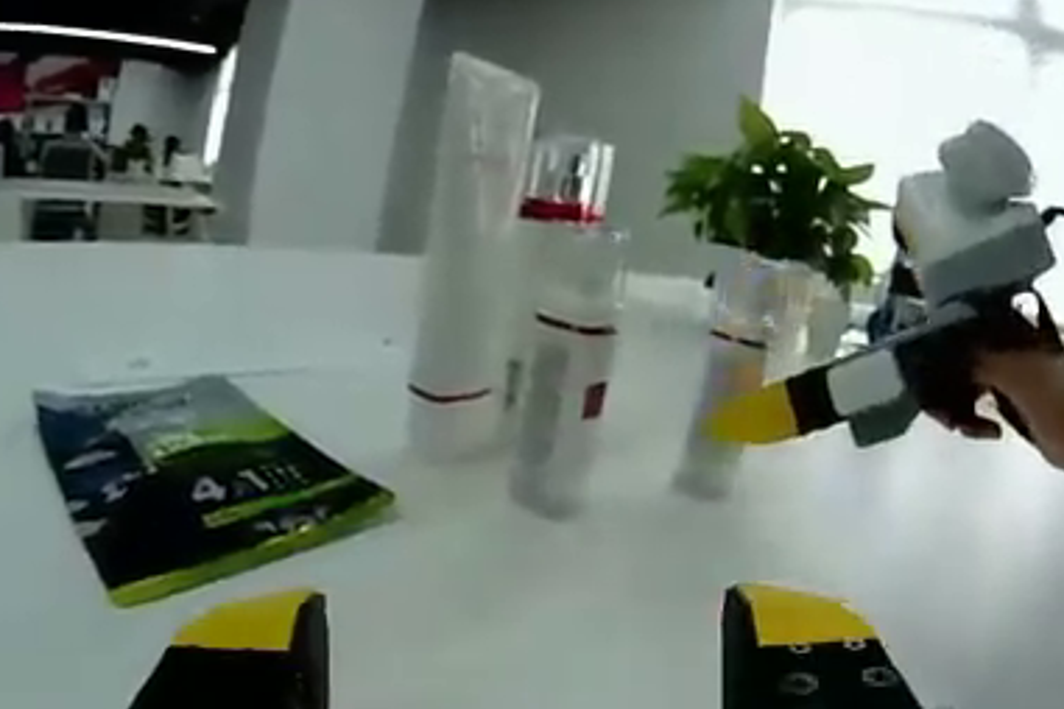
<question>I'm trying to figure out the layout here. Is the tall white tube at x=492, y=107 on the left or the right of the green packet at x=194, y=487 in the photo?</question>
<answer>Right</answer>
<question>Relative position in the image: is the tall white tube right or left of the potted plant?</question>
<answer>Left</answer>
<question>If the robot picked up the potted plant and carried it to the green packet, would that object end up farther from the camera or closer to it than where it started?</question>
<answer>Closer</answer>
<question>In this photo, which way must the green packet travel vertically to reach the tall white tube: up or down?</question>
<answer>Up</answer>
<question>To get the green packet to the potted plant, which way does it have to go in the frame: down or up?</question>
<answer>Up</answer>
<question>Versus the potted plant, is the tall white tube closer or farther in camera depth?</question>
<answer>Closer</answer>
